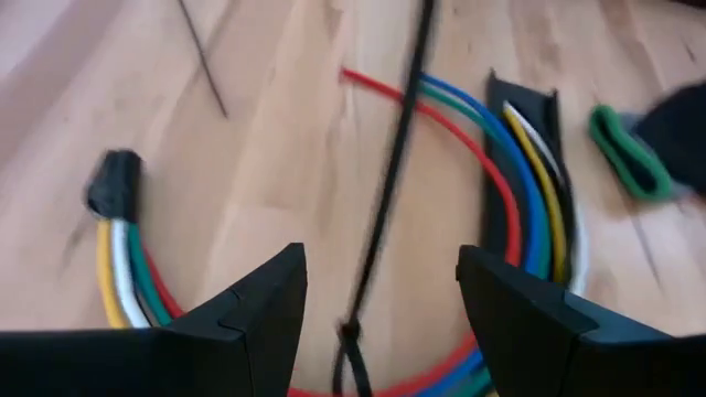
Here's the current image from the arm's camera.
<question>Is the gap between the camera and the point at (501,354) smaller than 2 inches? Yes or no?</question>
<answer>No.</answer>
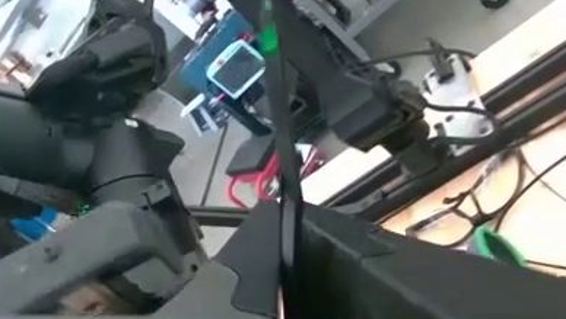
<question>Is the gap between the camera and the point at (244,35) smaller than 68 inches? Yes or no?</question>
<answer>No.</answer>
